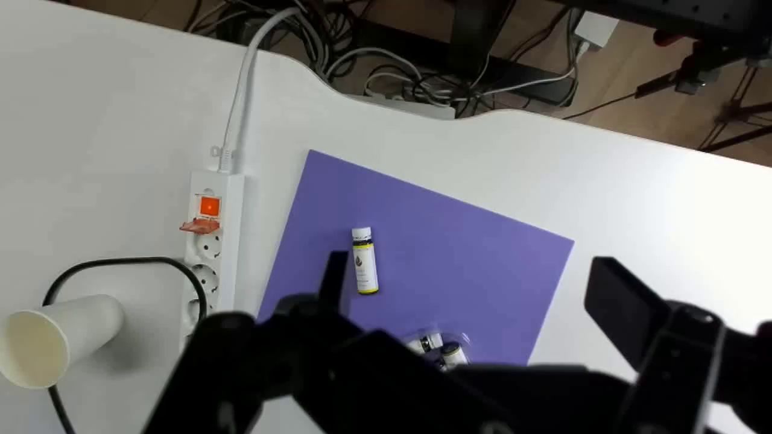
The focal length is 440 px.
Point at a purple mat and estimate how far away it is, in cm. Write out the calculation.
Position in the image: (458, 241)
Edges: (283, 233), (546, 314)
Size in pixels = √((546 − 283)² + (314 − 233)²) = 275 px
True size ≈ 32.8 cm
Depth = focal length × true size / size in pixels = 440 × 32.8 / 275 = 52.5 cm
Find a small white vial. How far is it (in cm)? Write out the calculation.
Position in the image: (366, 262)
Edges: (360, 228), (368, 294)
Size in pixels = √((368 − 360)² + (294 − 228)²) = 66 px
True size ≈ 7.7 cm
Depth = focal length × true size / size in pixels = 440 × 7.7 / 66 = 51.3 cm
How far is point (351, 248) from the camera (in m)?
0.53
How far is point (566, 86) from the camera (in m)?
1.27
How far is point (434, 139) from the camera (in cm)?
51.0
